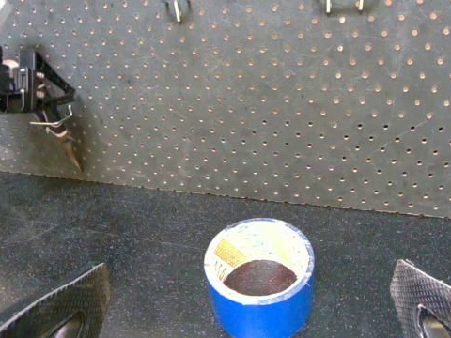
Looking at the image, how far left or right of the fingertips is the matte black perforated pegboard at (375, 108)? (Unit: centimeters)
12.3 cm right.

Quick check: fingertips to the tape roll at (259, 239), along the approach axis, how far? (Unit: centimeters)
15.3 cm.

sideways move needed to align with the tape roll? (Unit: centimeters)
0.5 cm right.

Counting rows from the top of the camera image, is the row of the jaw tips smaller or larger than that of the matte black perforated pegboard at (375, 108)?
Larger.

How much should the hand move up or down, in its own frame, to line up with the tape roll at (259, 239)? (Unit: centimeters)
12.1 cm down.

